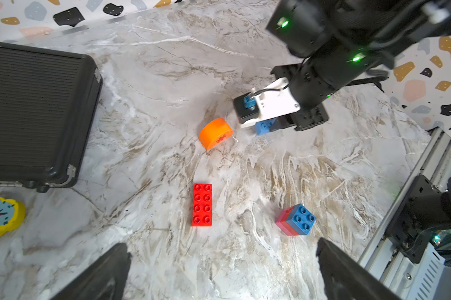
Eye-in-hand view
Straight-line distance, gripper fingertips to the red square at <202, 198>? Use a full sentence.
Answer: Distance from the claw tips to the red square at <202, 198> is estimated at 22.8 cm.
What's the forward offset of the black case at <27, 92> from the fingertips along the tool axis? Use a full sentence.
Answer: The approach-axis offset between the TCP and the black case is 22.1 cm.
For the black case, what's the left/right correction for the gripper? Use a full sentence.
Answer: The side offset from the fingertips to the black case works out to 28.9 cm to the left.
If the end effector travels 30 cm straight along where it's pointed, does it stop short of the small blue brick at <300, 219>?
Answer: no
